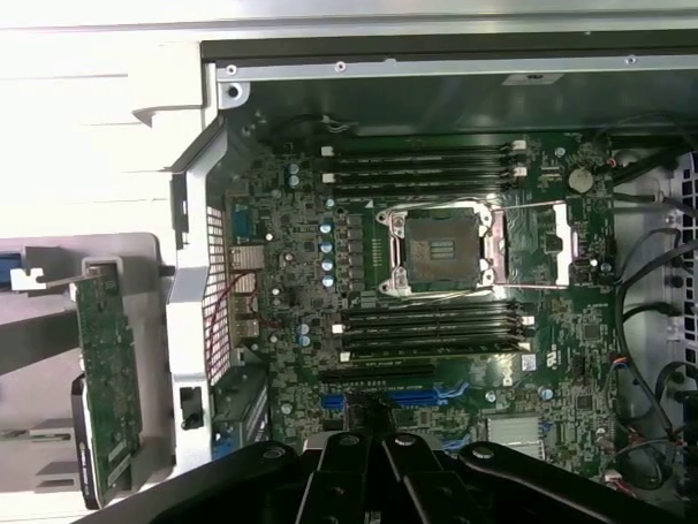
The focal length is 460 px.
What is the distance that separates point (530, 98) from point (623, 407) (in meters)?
0.269

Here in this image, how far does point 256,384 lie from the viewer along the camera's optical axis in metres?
0.320

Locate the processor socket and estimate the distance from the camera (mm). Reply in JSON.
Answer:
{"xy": [440, 253], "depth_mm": 358}

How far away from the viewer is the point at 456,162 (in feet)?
1.169

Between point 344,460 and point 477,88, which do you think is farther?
point 477,88

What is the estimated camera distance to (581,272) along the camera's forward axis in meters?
0.362

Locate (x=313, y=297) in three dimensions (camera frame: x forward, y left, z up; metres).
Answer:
(0.357, 0.027, -0.028)

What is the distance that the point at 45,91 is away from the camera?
1.204 ft

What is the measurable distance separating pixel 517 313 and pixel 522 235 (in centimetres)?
6.3

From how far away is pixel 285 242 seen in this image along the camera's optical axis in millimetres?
356

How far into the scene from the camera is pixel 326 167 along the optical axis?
13.72 inches

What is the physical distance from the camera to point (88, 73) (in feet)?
1.204

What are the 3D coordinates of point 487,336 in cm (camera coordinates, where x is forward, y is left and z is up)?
(35.9, -11.0, -6.0)

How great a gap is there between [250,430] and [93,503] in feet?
0.415

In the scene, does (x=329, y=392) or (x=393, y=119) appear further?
(x=329, y=392)

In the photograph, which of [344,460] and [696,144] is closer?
[344,460]

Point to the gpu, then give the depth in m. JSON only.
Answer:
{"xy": [108, 382], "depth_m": 0.312}

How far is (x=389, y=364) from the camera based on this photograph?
1.180ft

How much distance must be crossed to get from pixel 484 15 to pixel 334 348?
0.295 metres
